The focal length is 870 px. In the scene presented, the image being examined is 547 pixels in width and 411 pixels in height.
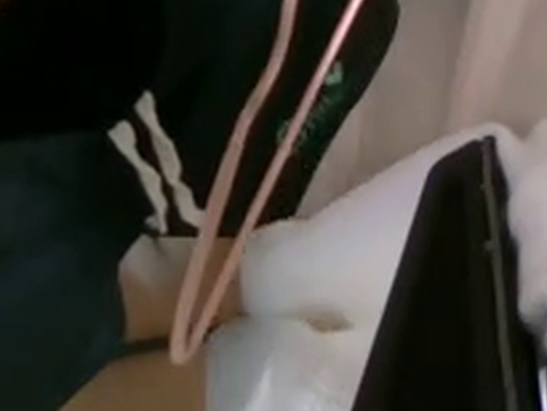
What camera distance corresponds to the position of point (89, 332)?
1.928 ft

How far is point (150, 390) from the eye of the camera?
1.332 metres

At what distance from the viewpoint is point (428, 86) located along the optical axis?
3.475ft

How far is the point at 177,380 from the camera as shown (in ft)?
4.360

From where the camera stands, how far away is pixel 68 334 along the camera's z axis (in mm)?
558

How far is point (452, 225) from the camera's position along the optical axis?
11.9 cm

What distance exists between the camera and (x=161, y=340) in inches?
52.76

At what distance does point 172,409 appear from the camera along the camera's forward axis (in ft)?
4.325

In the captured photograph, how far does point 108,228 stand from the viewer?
1.583ft
